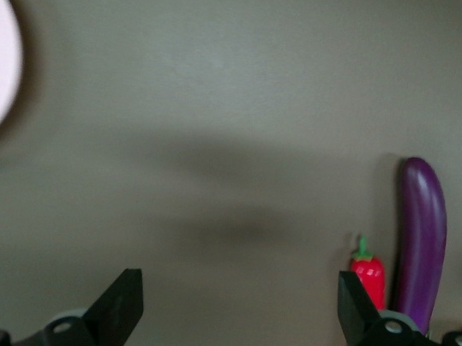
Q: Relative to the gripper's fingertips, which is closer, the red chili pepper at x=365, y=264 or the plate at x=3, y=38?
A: the red chili pepper
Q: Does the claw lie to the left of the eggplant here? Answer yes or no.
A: yes
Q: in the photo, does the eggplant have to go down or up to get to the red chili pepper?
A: down
